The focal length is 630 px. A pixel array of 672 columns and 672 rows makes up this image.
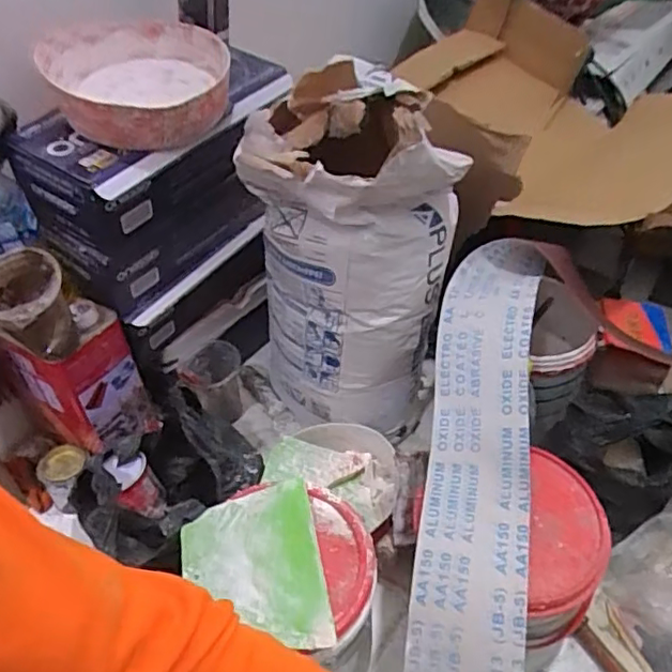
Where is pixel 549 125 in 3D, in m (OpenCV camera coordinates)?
(0.367, -0.362, 1.092)

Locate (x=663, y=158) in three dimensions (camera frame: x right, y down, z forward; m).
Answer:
(0.515, -0.278, 0.997)

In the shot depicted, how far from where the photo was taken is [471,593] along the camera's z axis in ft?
1.864

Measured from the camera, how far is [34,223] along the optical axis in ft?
2.358

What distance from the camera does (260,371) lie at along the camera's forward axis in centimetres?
102.3

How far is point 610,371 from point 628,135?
0.384 meters

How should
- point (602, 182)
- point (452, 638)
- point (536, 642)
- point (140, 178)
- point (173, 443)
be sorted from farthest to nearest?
point (602, 182) > point (173, 443) > point (140, 178) > point (536, 642) > point (452, 638)

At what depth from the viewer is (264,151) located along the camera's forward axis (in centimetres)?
68.3

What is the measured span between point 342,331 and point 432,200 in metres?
0.185

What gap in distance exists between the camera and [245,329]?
1061 millimetres

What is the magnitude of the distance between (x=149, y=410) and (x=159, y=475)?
0.113m

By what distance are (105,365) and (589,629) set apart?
2.135 feet

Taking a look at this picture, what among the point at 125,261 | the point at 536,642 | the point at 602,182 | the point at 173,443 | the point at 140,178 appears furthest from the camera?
the point at 602,182

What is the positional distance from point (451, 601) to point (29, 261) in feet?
1.853

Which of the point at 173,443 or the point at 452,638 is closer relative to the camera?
the point at 452,638

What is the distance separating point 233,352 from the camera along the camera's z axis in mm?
939

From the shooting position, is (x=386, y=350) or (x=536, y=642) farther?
(x=386, y=350)

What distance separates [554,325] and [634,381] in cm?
13.7

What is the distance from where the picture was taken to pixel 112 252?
74.3cm

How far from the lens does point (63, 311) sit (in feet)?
2.369

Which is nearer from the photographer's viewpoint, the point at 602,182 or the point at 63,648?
the point at 63,648

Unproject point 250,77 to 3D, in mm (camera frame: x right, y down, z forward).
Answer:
(-113, -343, 843)

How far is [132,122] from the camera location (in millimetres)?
667
